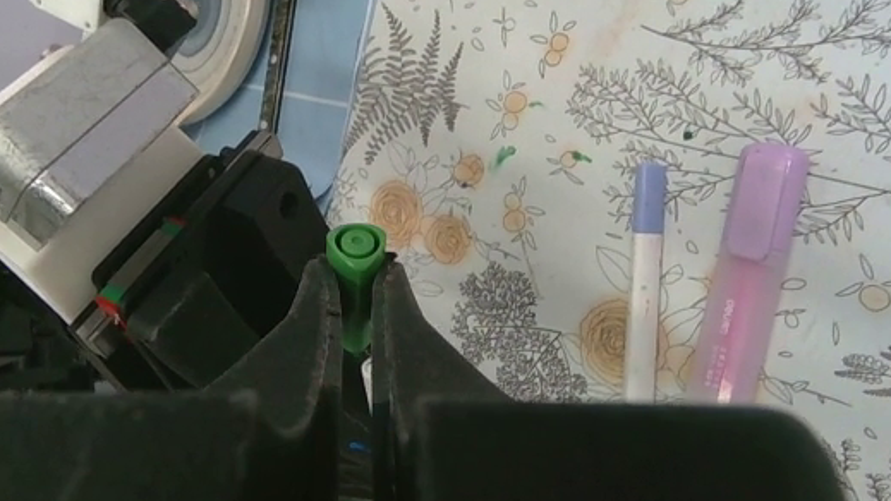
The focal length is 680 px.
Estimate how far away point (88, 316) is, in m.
0.170
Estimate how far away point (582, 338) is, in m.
0.315
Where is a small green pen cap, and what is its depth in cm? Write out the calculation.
Position in the image: (357, 244)
Edges: (356, 225), (356, 352)
Apparent size = 352 - 225 = 127 px
Physical size ≈ 2.6 cm
Depth = focal length × physical size / apparent size = 680 × 2.6 / 127 = 13.9 cm
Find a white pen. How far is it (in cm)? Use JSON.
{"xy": [648, 218], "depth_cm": 28.9}
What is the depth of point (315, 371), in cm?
8.6
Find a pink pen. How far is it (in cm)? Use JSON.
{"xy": [757, 235], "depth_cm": 25.3}
